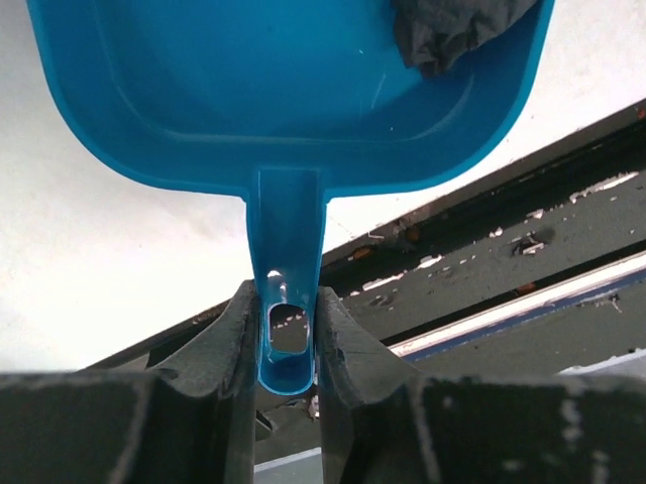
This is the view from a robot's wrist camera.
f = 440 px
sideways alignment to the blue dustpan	Left: 1.2 cm
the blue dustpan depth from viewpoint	12.9 cm
